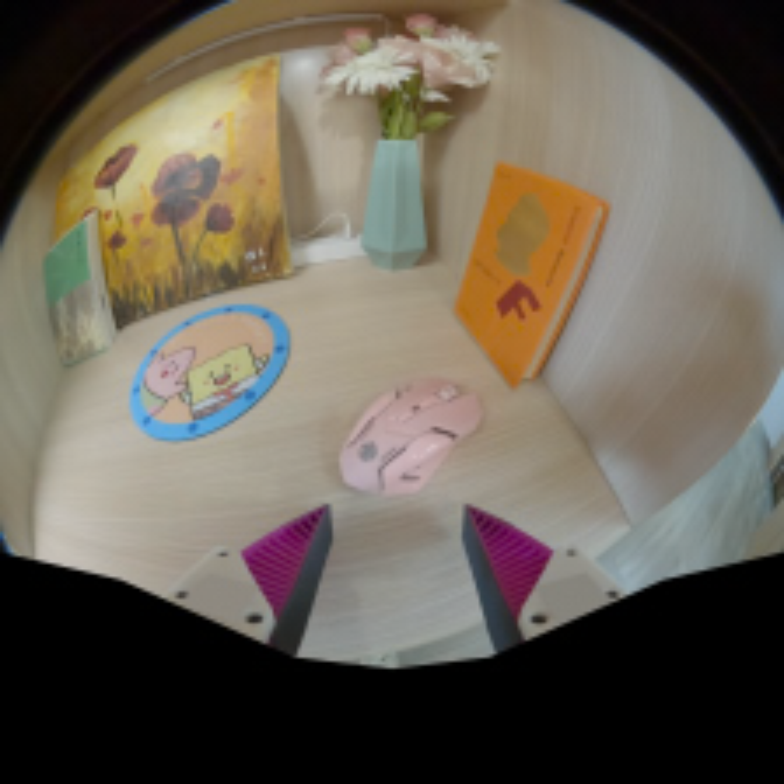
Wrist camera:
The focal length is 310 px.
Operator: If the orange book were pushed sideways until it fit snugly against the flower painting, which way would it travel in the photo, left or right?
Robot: left
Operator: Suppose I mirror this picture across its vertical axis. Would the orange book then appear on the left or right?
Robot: left
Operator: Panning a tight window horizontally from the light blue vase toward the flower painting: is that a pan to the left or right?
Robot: left
